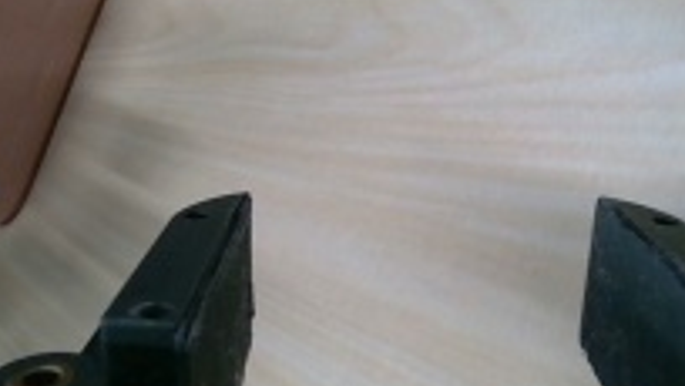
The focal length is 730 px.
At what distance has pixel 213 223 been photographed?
3.63 inches

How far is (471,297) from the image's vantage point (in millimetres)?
159

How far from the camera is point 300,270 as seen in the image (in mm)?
203

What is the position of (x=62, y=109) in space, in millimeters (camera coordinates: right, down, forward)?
(-144, -43, 375)

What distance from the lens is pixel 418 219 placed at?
178mm

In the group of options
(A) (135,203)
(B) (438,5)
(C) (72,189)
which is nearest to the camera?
(B) (438,5)

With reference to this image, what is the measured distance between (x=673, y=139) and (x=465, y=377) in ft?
0.209

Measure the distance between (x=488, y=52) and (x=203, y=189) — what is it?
0.384 feet

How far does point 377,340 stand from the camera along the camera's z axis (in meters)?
0.175

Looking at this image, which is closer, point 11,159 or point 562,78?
point 562,78

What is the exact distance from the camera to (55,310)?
30.7 centimetres

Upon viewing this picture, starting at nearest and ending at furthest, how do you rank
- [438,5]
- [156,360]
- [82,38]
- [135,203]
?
[156,360] → [438,5] → [135,203] → [82,38]

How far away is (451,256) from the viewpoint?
167mm

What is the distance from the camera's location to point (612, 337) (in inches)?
3.65

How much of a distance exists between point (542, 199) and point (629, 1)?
0.152 feet

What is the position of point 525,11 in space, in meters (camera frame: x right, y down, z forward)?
(0.044, -0.044, 0.175)

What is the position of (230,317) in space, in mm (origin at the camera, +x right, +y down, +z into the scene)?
(-13, 15, 86)

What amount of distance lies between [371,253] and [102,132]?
19.2 centimetres

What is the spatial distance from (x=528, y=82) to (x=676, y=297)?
0.323 ft

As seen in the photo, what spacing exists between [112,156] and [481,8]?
191 mm

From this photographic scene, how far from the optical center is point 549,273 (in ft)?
0.486

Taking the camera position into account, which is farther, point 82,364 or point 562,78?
point 562,78
